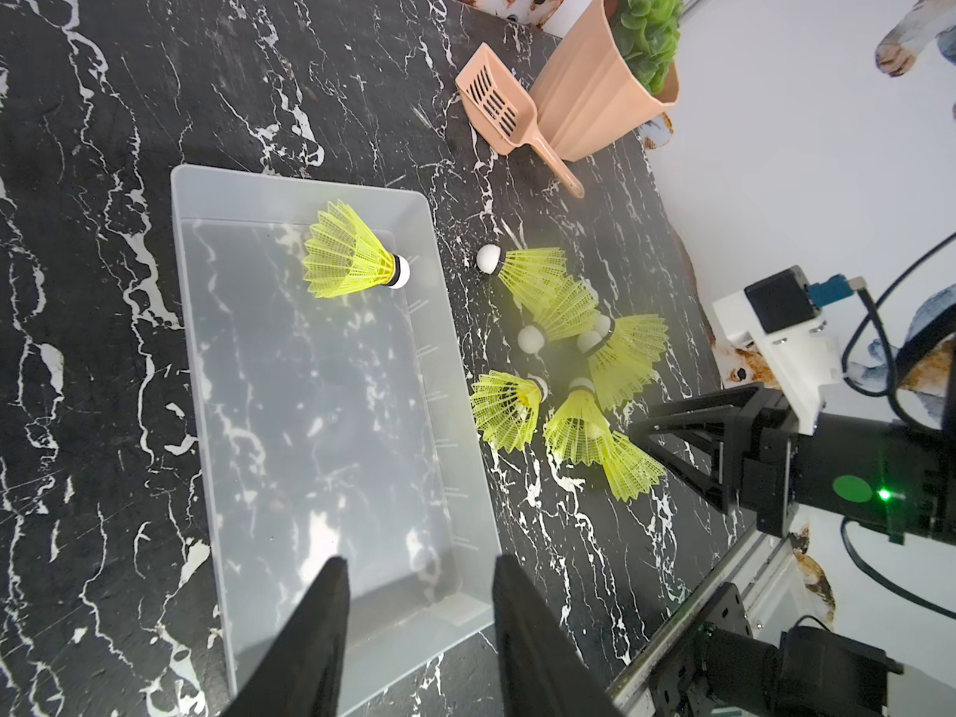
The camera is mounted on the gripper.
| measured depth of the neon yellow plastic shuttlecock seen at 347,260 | 284mm |
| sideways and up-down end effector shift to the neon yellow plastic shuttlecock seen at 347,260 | left: 54mm and up: 13mm |
